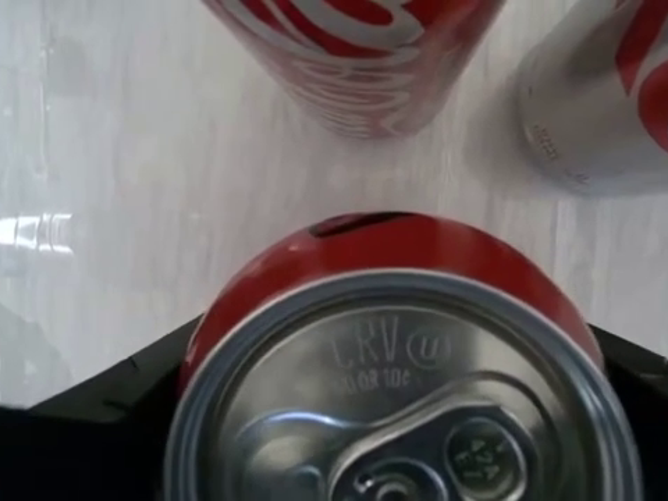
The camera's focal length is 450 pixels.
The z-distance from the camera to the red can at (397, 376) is 0.062 m.
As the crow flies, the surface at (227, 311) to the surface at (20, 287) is 0.162 m.
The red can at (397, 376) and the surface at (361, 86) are 0.054 m apart.
